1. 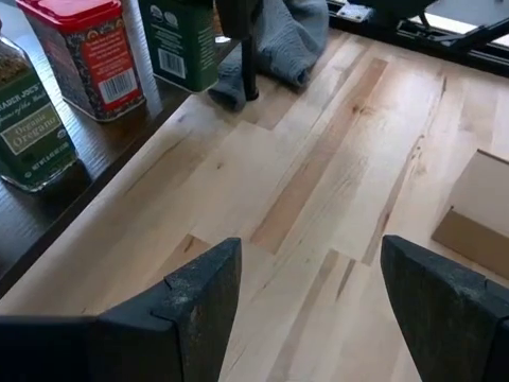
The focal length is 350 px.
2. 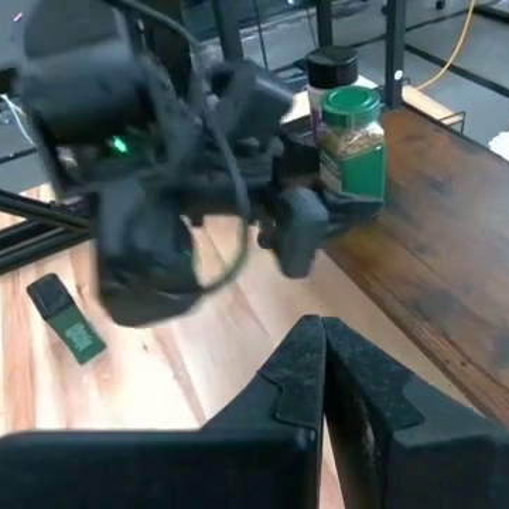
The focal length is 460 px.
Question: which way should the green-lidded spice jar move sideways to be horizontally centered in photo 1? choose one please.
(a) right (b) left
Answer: a

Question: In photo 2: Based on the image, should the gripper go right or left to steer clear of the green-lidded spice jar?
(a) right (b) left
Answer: b

